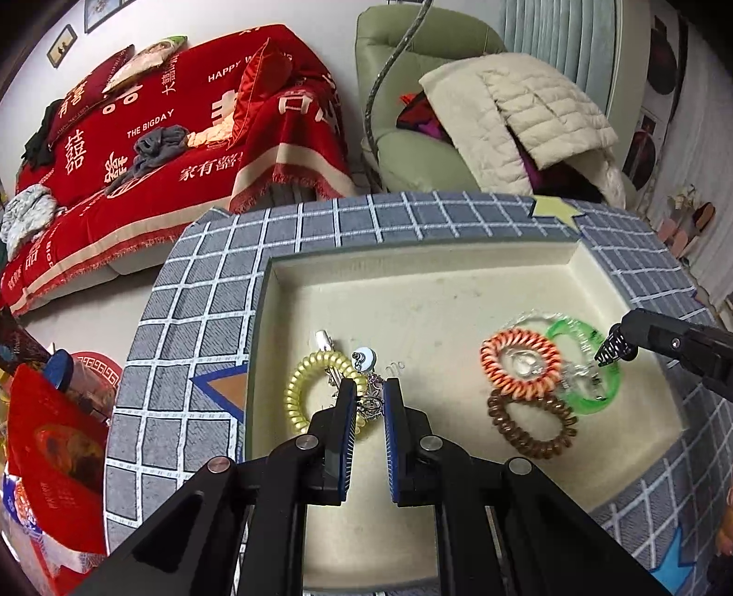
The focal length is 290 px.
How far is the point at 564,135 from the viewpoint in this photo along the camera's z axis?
403 millimetres

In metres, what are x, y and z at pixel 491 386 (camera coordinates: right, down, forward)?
(0.079, 0.055, 0.163)

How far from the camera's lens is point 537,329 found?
0.631 feet

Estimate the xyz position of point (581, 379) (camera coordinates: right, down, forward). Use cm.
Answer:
(14.4, 5.2, 14.6)

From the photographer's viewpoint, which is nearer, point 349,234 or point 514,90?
point 349,234

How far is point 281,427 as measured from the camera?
0.147 metres

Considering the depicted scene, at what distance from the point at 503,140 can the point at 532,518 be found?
0.624 m

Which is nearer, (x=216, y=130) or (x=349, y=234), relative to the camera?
(x=349, y=234)

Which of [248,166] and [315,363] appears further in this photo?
[248,166]

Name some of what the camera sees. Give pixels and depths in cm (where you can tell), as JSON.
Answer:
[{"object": "silver earring", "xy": [365, 363], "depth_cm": 15.6}, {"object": "dark spiral tie", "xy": [611, 349]}]

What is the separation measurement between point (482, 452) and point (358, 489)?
72mm

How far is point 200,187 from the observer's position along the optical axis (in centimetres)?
71.6

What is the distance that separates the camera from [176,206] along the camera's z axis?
725 millimetres

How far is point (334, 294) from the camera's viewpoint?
0.720 feet

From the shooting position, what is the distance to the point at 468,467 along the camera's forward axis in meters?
0.064

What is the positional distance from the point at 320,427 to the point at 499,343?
0.129m

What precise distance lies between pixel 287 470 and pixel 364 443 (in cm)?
9.0

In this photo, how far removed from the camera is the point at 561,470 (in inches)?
4.73
